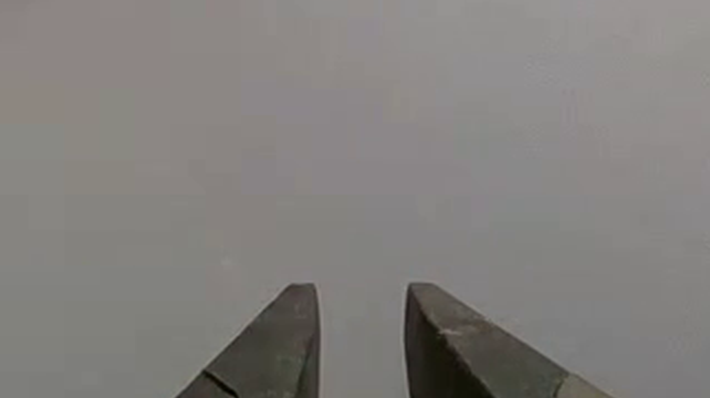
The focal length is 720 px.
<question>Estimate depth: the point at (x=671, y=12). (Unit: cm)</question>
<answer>19.8 cm.</answer>
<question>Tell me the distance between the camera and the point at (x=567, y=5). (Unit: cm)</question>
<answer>20.8 cm.</answer>
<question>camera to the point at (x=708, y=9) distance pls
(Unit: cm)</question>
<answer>19.6 cm.</answer>
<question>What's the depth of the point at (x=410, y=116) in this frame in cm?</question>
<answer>20.5 cm.</answer>
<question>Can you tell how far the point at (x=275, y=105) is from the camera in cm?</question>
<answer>21.9 cm.</answer>
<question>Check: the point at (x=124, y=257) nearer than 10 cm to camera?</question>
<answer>No.</answer>
